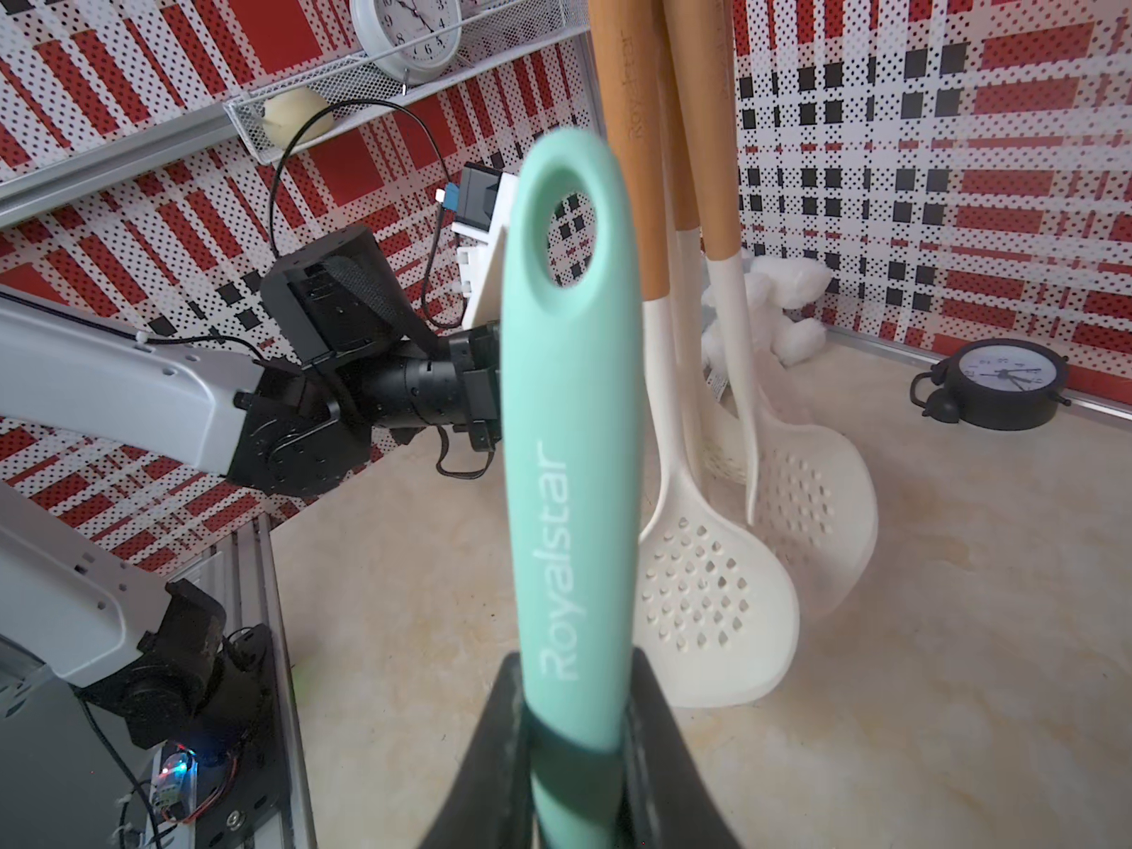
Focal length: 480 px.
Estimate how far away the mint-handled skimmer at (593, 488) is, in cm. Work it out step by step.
Actual size ~ 2.1 cm
Endpoints: (507, 488), (641, 488)
Size in pixels = 641 - 507 = 134 px
Distance from the camera = focal length * actual size / size in pixels = 480 * 2.1 / 134 = 7.5 cm
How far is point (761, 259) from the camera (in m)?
0.568
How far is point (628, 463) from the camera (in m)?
0.071
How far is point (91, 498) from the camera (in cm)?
59.6
